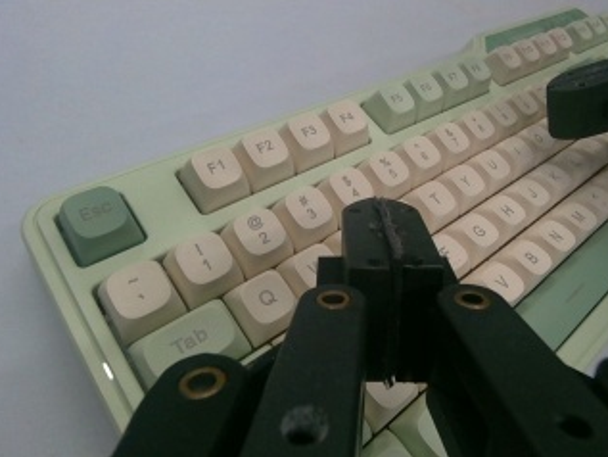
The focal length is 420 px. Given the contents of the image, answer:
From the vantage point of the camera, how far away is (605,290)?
146mm

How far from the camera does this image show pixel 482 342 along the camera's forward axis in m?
0.06

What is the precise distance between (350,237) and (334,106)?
9.2 cm

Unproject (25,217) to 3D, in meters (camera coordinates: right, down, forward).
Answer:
(-0.081, -0.003, 0.128)

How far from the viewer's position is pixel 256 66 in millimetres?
237

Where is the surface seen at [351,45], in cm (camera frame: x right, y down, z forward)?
(3.1, -11.8, 26.6)

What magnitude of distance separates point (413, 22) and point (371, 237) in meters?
0.27

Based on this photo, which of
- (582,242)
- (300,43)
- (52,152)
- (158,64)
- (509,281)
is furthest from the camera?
(300,43)

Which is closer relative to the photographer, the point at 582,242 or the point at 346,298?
the point at 346,298

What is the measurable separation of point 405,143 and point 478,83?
0.220 feet

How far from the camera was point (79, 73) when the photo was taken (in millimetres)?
210

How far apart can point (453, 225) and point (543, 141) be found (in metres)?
0.08

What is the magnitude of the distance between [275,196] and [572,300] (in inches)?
4.36

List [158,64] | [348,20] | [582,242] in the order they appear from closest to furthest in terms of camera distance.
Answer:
[582,242] < [158,64] < [348,20]

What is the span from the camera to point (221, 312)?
0.380ft

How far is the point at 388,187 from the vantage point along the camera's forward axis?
15.1 cm

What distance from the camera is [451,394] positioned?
0.07 meters

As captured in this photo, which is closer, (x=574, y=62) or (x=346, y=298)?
(x=346, y=298)

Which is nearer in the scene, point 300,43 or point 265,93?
point 265,93

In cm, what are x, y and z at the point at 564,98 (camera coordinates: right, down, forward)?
(10.3, -5.1, 15.6)

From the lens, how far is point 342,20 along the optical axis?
0.28 metres

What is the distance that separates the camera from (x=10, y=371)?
13.1 cm

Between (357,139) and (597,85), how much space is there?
0.307 ft
